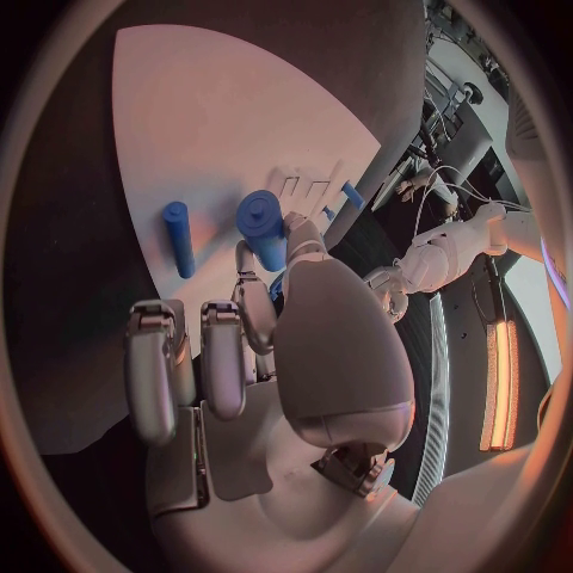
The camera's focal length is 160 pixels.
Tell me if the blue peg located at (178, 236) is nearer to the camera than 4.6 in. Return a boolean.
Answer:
True
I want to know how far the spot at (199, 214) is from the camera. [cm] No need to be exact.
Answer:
~10 cm
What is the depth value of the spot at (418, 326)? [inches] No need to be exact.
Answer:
~69 in
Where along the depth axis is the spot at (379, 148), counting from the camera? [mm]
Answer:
~245 mm
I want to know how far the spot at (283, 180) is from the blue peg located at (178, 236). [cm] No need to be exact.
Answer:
~9 cm
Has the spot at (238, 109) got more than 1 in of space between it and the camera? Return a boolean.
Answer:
True
